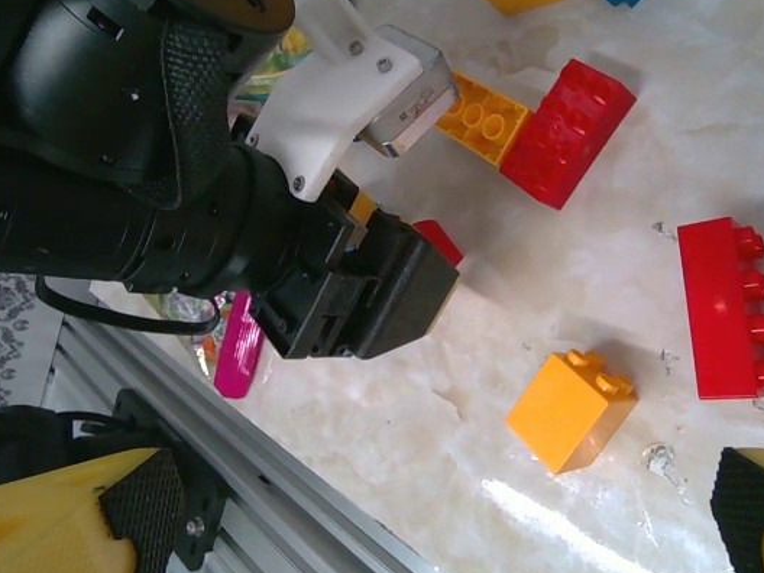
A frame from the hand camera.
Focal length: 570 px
**For the long red brick, what's the left/right correction for the gripper in centimeters? Roughly is fine.**
10 centimeters to the right.

**What's the horizontal offset of the orange-yellow cube from the tool tip in this view in centimeters? Roughly is fine.**
5 centimeters to the right.

